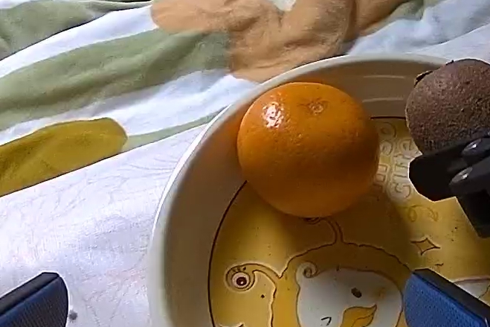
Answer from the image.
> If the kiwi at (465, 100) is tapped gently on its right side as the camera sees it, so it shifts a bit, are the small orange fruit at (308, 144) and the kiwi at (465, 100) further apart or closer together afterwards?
Closer together.
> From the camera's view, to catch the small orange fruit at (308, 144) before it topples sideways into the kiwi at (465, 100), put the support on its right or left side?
Right.
